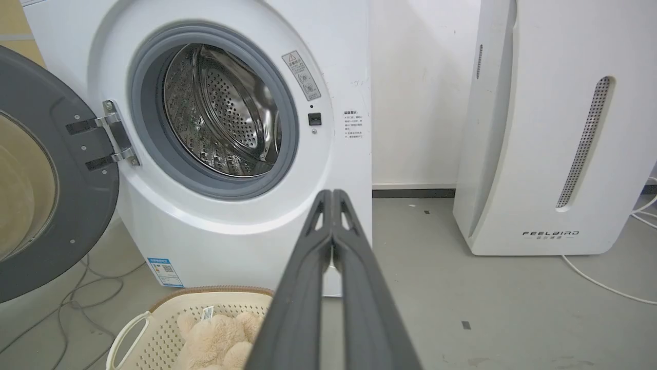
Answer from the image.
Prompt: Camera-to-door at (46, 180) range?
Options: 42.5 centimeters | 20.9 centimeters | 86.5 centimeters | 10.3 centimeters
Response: 42.5 centimeters

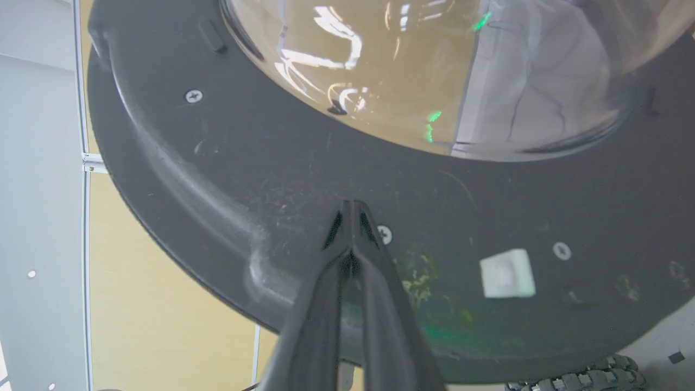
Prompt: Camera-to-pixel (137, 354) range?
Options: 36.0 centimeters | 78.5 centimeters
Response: 78.5 centimeters

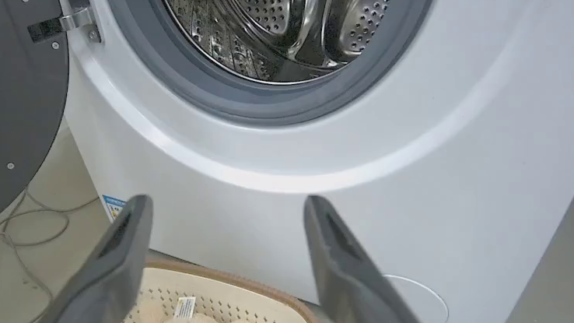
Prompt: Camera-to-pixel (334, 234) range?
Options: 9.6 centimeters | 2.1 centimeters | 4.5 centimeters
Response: 9.6 centimeters

